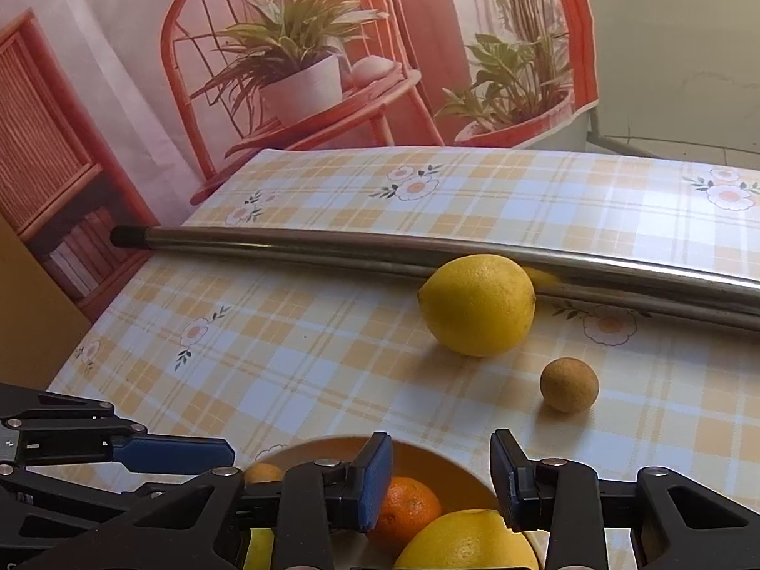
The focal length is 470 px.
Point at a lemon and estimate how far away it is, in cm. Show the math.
Location: (477, 305)
Edges: (420, 305), (534, 305)
Size in pixels = 534 − 420 = 114 px
Real size ≈ 6.1 cm
Depth = focal length × real size / size in pixels = 470 × 6.1 / 114 = 25.1 cm
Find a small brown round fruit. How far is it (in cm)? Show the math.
Location: (571, 386)
Edges: (569, 357), (569, 413)
Size in pixels = 413 − 357 = 56 px
Real size ≈ 2.7 cm
Depth = focal length × real size / size in pixels = 470 × 2.7 / 56 = 22.7 cm
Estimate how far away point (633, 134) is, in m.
1.202
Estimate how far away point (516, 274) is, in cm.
23.9
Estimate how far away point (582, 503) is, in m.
0.081
